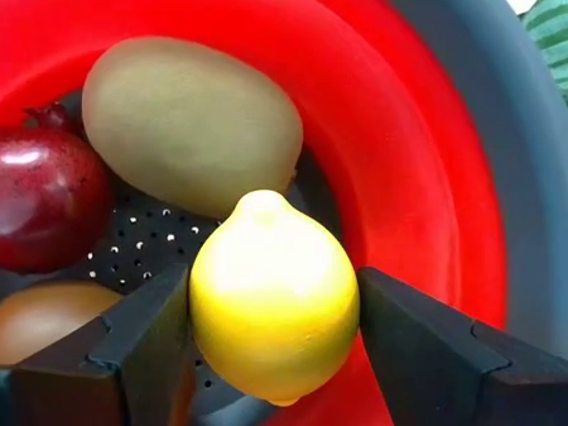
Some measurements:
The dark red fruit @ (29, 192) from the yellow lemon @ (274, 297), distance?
about 0.076 m
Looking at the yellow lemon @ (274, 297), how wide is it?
about 0.041 m
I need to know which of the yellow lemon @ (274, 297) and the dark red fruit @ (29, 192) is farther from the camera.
the dark red fruit
